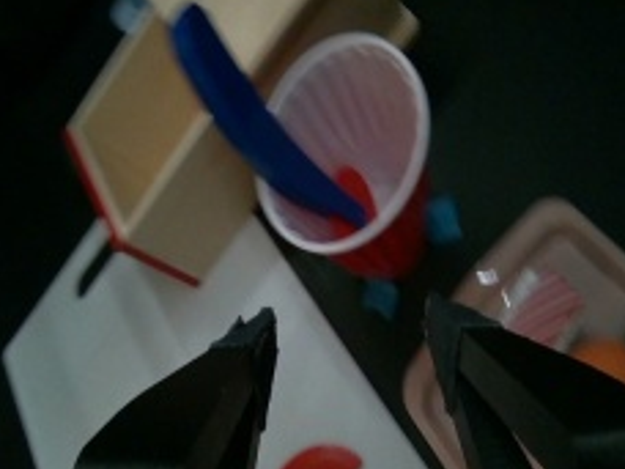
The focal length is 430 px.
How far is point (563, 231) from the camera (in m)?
0.275
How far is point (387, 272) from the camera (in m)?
0.276
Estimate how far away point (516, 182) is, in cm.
29.9
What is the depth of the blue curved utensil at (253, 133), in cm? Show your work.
Real size ≈ 2.5 cm
Endpoints: (236, 147), (275, 116)
Apparent size = √((275 - 236)² + (147 - 116)²) = 50 px
Distance from the camera = focal length × real size / apparent size = 430 × 2.5 / 50 = 21.5 cm
